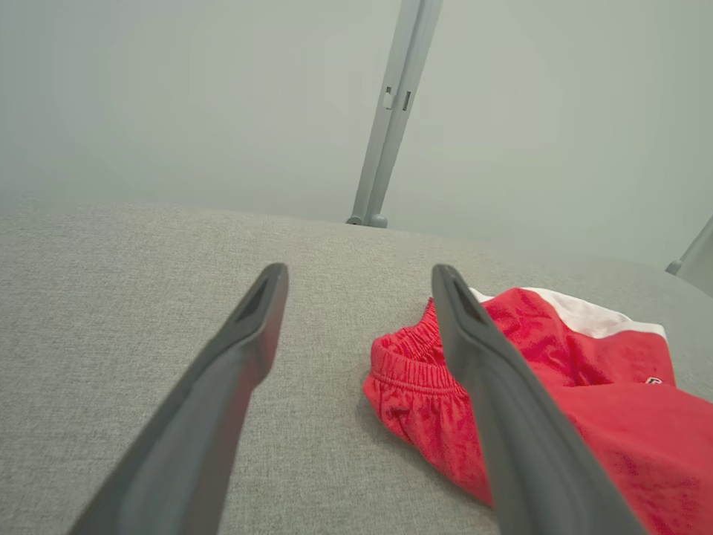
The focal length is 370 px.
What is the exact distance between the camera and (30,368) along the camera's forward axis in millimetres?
196

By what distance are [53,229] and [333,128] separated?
0.49m

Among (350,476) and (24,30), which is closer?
(350,476)

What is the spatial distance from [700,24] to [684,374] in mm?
797

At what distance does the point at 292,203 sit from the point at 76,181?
15.79 inches

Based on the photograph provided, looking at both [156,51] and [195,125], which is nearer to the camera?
[156,51]

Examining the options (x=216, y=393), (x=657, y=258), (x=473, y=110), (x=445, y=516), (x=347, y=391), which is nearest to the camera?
(x=216, y=393)

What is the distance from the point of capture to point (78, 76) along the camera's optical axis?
55.0 cm

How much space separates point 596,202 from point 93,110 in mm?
1092

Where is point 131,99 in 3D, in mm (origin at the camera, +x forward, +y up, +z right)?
(585, 284, -380)

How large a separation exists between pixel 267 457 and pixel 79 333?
145 millimetres

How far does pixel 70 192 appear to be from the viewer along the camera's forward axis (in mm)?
644

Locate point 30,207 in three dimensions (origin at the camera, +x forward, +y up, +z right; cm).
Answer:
(33.5, 5.8, -32.0)

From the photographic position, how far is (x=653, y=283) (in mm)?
531

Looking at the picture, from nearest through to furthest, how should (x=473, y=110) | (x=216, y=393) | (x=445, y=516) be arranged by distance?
(x=216, y=393), (x=445, y=516), (x=473, y=110)

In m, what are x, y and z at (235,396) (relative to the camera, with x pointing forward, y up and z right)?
(0.071, -0.025, -0.024)

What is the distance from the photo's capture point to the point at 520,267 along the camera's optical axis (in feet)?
1.49

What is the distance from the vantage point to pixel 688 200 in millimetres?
942

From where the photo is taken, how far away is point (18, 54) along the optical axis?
51.6 cm

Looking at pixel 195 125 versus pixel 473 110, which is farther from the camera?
pixel 473 110

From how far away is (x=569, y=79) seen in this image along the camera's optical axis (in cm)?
71.7

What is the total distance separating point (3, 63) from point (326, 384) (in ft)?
2.38

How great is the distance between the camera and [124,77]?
1.855 ft
